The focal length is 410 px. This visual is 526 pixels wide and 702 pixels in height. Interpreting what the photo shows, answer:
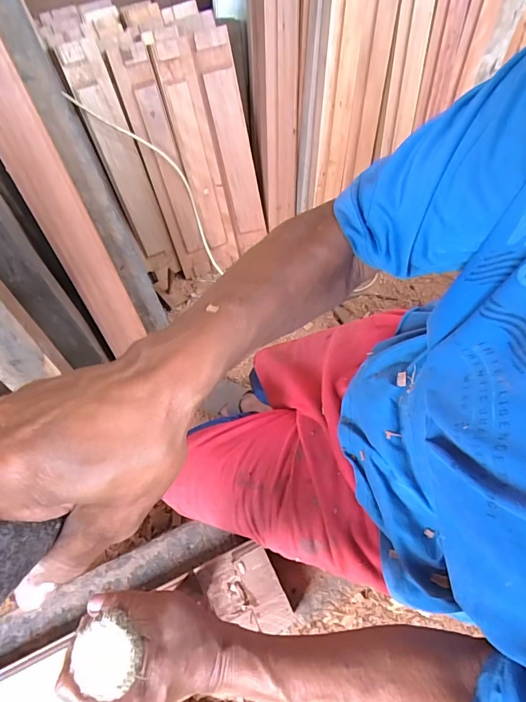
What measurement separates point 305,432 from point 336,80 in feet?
3.916

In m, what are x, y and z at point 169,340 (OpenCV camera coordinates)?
(-0.053, -0.006, 0.233)

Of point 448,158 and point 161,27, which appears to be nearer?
point 448,158

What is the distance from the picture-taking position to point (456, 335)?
345mm

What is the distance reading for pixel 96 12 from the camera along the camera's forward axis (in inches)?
40.89

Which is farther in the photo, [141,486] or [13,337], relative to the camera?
[13,337]

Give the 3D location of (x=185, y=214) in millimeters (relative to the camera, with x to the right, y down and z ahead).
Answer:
(-246, -433, 1298)

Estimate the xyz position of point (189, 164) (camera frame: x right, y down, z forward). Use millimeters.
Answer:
(-217, -547, 1202)

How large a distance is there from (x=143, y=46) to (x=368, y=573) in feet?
3.946

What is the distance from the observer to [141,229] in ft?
4.209

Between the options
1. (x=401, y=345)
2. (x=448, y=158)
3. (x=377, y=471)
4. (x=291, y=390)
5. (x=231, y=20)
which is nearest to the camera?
(x=448, y=158)

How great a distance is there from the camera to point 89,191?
94.4 centimetres

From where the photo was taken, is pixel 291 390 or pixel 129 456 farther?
pixel 291 390

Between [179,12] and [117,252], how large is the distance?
622 millimetres

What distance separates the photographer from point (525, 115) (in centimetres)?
21.9

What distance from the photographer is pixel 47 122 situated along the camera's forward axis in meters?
0.831

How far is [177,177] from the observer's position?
1211 millimetres

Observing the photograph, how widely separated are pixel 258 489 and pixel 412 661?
0.759ft

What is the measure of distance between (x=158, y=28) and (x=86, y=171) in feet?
1.417

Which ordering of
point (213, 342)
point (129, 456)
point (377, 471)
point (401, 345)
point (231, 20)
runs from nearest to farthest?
point (129, 456), point (213, 342), point (377, 471), point (401, 345), point (231, 20)

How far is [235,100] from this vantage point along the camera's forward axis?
46.41 inches

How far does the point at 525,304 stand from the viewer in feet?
0.866

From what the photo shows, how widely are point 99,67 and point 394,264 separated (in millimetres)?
1036
